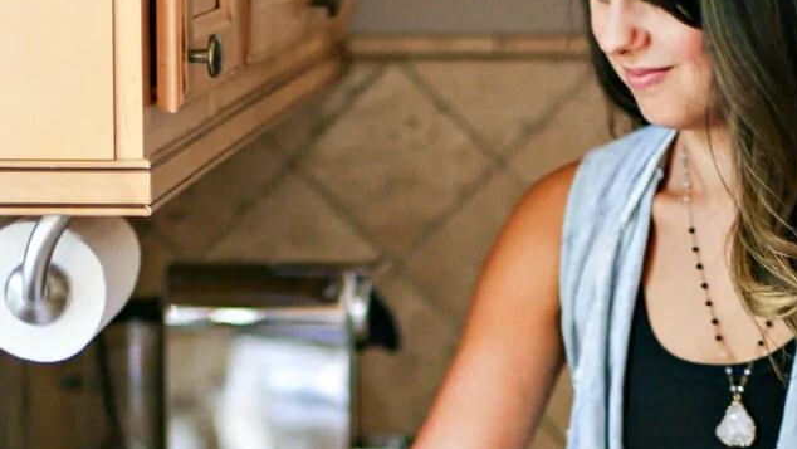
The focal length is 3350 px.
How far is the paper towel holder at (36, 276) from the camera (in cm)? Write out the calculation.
Endpoints: (40, 217), (38, 325)
Actual size ≈ 7.1 cm
Apparent size = √((40 - 38)² + (325 - 217)²) = 108 px
Depth = focal length × actual size / apparent size = 3350 × 7.1 / 108 = 220.2 cm
